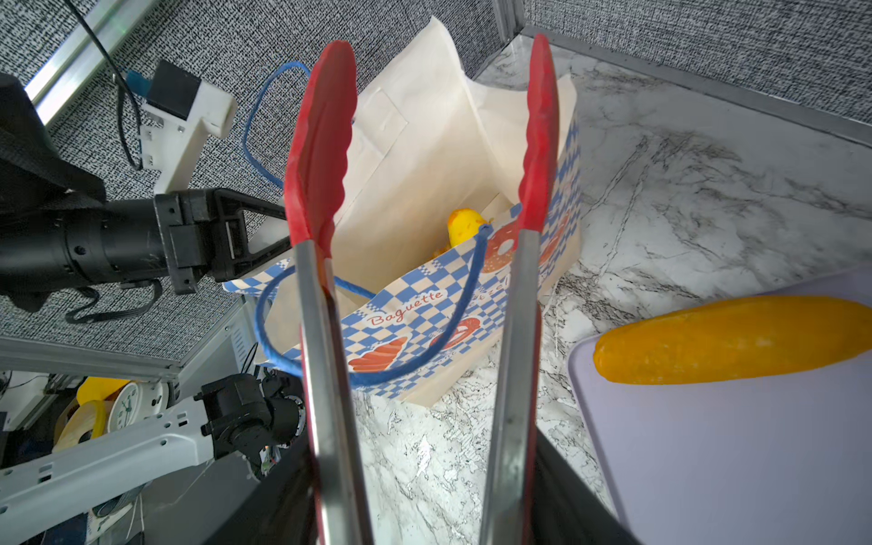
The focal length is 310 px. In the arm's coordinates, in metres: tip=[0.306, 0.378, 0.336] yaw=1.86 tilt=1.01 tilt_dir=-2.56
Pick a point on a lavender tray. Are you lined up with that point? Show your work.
Lavender tray: pixel (731, 448)
Where the gripper would land if lowered vertically: (533, 432)
Offset right in the picture ≈ 0.174 m
Offset up in the picture ≈ -0.013 m
Picture right, in the arm's axes = (cos(yaw), sin(yaw)) = (cos(1.86), sin(1.86)) = (-0.285, 0.958)
Picture up, in the arm's axes = (-sin(yaw), cos(yaw)) = (-0.958, -0.285)
Move = offset right × picture right + offset up × picture up = 0.174 × (-0.285, 0.958) + (-0.013) × (-0.958, -0.285) = (-0.037, 0.170) m
New position = tip + move = (0.306, 0.378) + (-0.037, 0.170) = (0.269, 0.548) m
Length of the move = √((-0.037)² + 0.170²) = 0.174 m
Lined up (within 0.02 m)? 0.174 ≥ 0.02, so no
